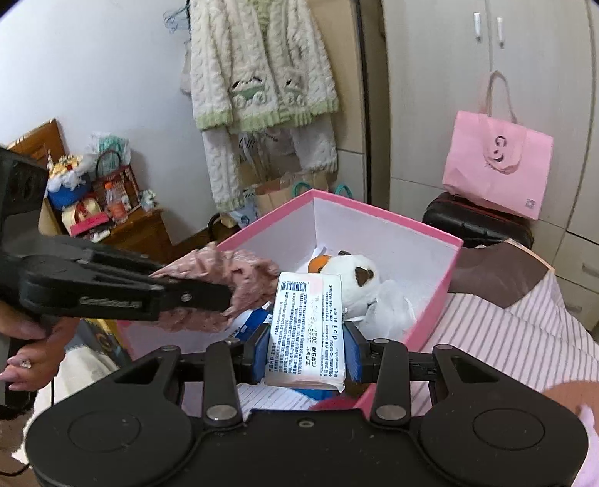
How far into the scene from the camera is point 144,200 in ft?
3.652

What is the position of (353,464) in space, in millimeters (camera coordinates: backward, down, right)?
(-40, 39, 10)

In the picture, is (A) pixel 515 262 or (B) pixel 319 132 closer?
(A) pixel 515 262

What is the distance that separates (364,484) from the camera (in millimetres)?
35

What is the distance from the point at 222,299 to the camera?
0.590ft

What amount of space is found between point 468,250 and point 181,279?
0.481 metres

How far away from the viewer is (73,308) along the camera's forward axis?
0.103 meters

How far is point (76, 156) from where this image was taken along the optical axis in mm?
963

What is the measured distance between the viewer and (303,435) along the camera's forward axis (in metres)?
0.048

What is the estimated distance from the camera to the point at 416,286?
32.7cm

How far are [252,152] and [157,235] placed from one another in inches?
27.92

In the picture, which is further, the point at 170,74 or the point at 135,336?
the point at 170,74

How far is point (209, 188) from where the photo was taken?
5.300 feet

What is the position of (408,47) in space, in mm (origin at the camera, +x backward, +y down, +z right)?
(-727, -646, 343)

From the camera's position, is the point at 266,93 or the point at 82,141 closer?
the point at 266,93

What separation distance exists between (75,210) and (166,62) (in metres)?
0.846

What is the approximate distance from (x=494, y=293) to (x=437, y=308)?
0.656ft

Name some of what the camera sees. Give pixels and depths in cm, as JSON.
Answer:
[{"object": "white plush toy", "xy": [356, 278], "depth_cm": 28.6}, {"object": "knitted cardigan", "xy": [259, 70], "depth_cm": 84.6}, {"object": "white wipes pack", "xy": [307, 328], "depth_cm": 13.4}, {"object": "box", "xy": [383, 216], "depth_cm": 31.8}]
